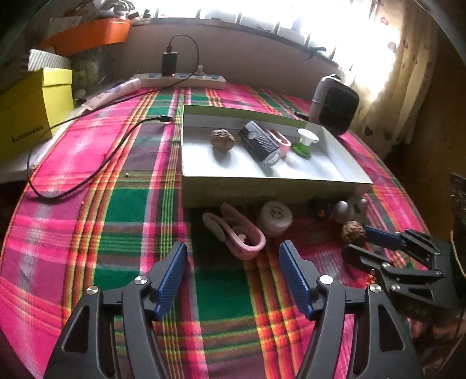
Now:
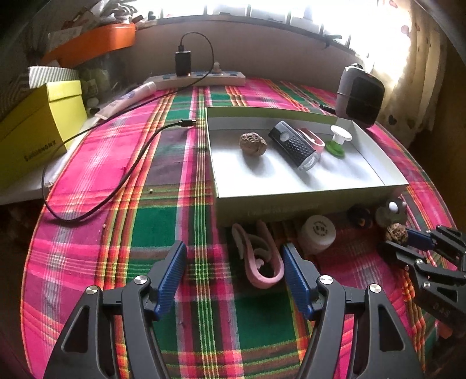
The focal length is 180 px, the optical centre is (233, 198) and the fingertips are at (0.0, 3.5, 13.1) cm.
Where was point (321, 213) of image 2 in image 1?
[280, 201]
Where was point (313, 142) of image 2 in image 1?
[280, 142]
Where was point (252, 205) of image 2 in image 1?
[213, 186]
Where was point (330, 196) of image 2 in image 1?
[289, 186]
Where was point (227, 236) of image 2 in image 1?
[191, 216]
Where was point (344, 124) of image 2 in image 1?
[314, 129]
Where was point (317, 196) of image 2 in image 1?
[275, 183]
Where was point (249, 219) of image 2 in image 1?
[211, 200]
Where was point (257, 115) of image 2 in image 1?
[230, 116]
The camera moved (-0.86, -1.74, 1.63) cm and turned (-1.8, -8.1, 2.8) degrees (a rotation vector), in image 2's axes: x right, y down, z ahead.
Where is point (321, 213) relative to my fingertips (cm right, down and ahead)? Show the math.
Match in image 1: (280, 201)
Lens distortion: small
With the camera's turn undone = (280, 201) rotated by (1.8, 8.1, -2.8) degrees = (308, 192)
Parallax in y = 192 - 213 = -21 px
Pixels from centre = 192 - 198 = -6 px
Depth = (focal length * move down - pixels from centre * move ahead) / parallax = (180 * (-1.74) - (-6) * 1.63) / (-21) = (-313.2 - (-9.78)) / (-21) = -303.42 / (-21) = 14.4 cm
Right of the camera ~ 7.8 cm
Down from the camera ~ 1.4 cm
Offset = (right, down, depth) - fingertips = (7.8, 1.4, 14.4) - (0.0, 3.5, 13.1) = (7.8, -2.1, 1.3) cm
Is that point where the fingertips would close? no
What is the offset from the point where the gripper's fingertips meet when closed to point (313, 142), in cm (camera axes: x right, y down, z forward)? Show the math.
Match in image 1: (280, 142)
Lens distortion: too large to triangulate
Depth by eye ~ 19.7 cm
Right of the camera ~ 9.9 cm
Down from the camera ~ -6.9 cm
Offset = (right, down, depth) - fingertips = (9.9, -6.9, 19.7) - (0.0, 3.5, 13.1) = (9.9, -10.4, 6.6) cm
Is that point where the fingertips would close? no
